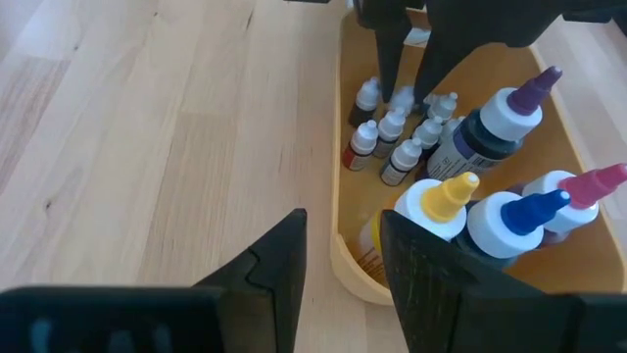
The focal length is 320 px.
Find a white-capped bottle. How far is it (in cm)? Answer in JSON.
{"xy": [393, 122], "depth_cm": 22.3}
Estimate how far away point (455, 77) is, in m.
0.27
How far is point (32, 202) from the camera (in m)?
0.20
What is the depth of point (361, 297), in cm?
18.6
